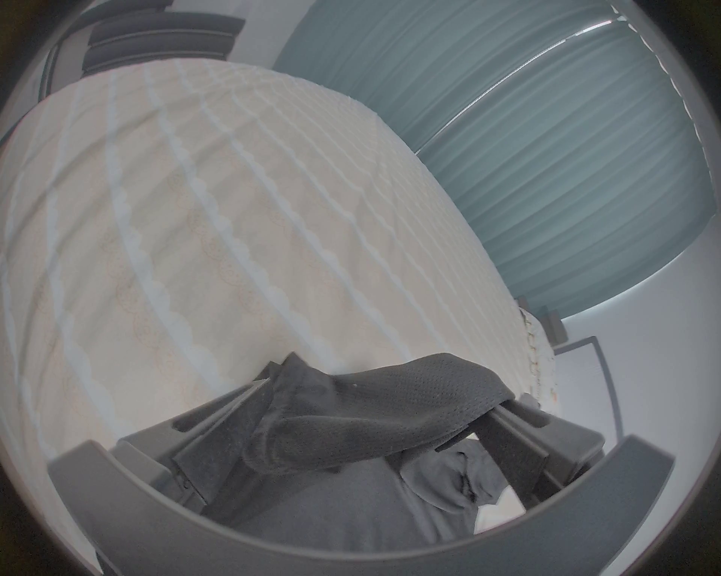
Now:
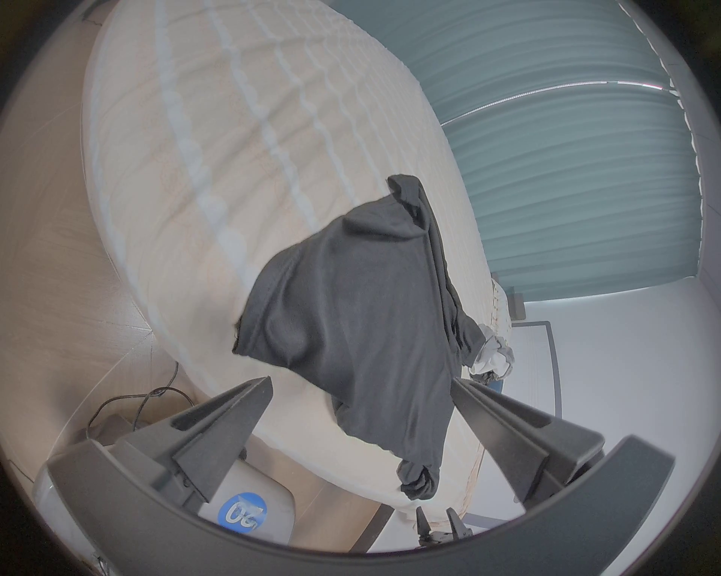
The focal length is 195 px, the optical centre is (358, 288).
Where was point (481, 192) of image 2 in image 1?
[486, 211]
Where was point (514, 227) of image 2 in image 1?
[531, 239]
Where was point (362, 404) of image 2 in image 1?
out of view
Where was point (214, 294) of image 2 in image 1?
out of view
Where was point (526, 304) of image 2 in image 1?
[565, 321]
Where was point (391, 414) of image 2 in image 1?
out of view
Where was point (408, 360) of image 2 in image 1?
out of view
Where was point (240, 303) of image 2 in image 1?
out of view
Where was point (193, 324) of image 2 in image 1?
out of view
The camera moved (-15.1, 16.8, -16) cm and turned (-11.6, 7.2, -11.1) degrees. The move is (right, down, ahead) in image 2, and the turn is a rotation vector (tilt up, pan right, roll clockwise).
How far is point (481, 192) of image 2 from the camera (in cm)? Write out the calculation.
In image 1: (486, 211)
Lens distortion: too large to triangulate
Depth ≈ 127.3 cm
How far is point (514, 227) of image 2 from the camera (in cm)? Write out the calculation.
In image 1: (531, 239)
Lens distortion: too large to triangulate
Depth ≈ 126.7 cm
